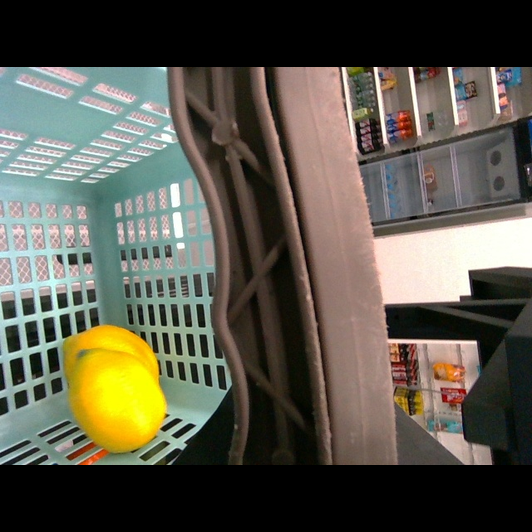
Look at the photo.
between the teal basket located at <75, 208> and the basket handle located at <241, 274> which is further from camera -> teal basket
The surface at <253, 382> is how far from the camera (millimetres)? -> 77
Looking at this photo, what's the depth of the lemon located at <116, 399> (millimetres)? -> 233
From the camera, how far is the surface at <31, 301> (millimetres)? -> 283
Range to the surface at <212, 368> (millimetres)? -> 296
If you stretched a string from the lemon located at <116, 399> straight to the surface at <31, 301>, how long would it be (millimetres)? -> 125
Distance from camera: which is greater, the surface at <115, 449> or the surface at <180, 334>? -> surface at <180, 334>
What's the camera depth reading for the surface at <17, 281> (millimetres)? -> 273
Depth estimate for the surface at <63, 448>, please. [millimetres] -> 251
